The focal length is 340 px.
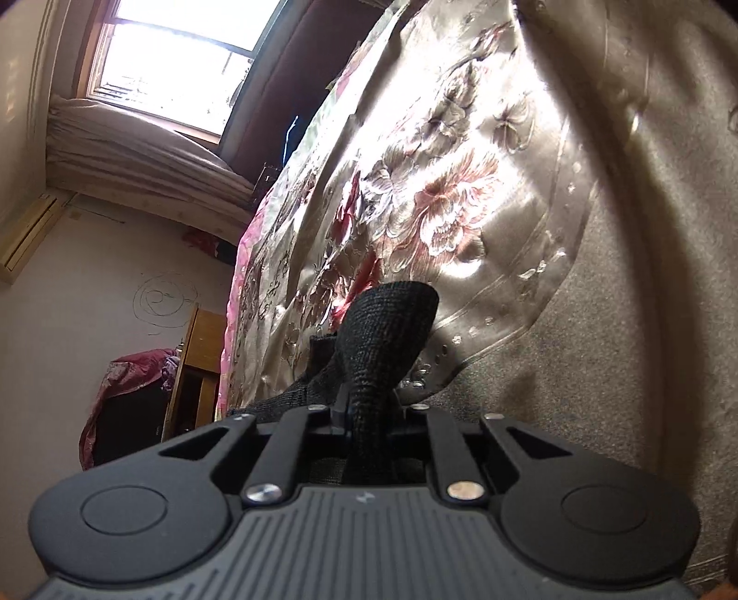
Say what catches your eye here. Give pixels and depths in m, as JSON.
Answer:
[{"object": "maroon bag", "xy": [124, 406], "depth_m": 1.493}, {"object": "pants", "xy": [382, 333], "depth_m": 0.126}, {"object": "wooden bedside cabinet", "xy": [193, 364], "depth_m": 1.504}]

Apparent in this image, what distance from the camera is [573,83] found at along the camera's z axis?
0.134 m

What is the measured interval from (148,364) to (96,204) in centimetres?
165.0

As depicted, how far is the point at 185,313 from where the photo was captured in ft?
7.239

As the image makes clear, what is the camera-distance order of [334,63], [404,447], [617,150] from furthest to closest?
[334,63]
[617,150]
[404,447]

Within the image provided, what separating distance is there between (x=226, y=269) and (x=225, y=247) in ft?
0.617

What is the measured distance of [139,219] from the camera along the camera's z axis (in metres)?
2.329

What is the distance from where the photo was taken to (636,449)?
3.44 inches

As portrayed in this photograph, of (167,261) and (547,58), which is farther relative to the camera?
(167,261)

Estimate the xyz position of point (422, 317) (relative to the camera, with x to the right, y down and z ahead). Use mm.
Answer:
(22, 1, 130)

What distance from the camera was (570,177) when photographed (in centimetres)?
13.3

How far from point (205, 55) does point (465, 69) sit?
252.3 cm

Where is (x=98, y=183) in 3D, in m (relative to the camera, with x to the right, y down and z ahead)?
(-2.152, -1.056, 2.020)

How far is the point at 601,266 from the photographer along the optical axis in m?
0.115

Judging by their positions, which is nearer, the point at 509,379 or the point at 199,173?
the point at 509,379

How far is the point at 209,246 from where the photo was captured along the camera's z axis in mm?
2535

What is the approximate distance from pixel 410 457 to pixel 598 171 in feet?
0.469

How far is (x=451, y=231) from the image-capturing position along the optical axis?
22.5 cm
